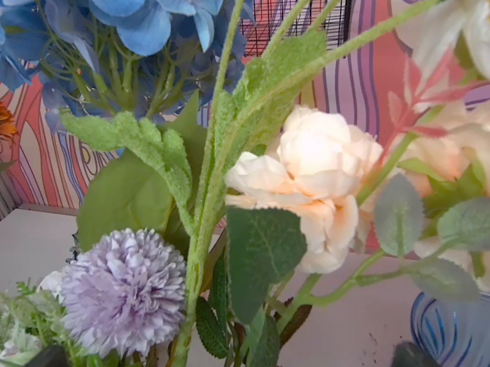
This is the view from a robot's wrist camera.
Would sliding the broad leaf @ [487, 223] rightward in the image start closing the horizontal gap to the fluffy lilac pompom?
no

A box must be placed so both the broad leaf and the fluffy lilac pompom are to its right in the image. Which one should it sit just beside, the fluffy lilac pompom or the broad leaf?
the fluffy lilac pompom

